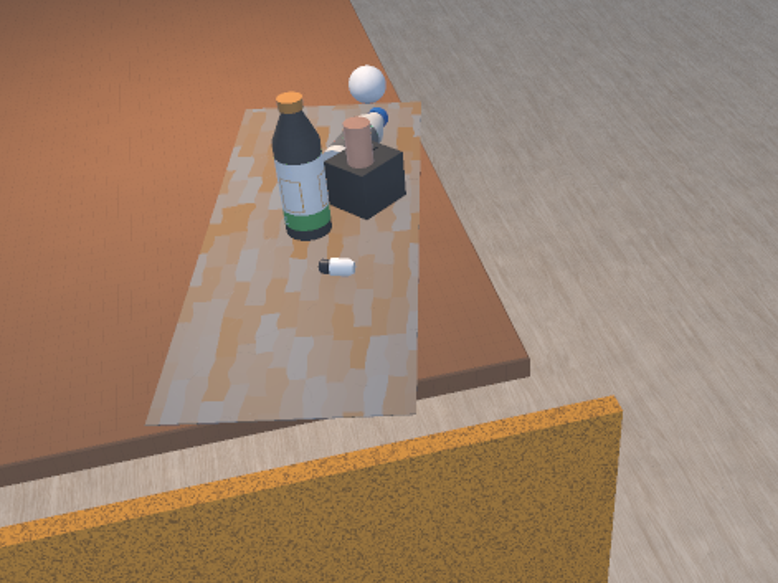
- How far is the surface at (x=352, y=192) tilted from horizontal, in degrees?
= 90
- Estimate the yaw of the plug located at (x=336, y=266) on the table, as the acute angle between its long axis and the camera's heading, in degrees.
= 76
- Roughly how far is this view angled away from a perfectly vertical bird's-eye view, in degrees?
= 53
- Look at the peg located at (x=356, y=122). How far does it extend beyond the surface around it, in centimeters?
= 5
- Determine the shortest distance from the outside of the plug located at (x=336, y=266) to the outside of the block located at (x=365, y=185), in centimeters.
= 11
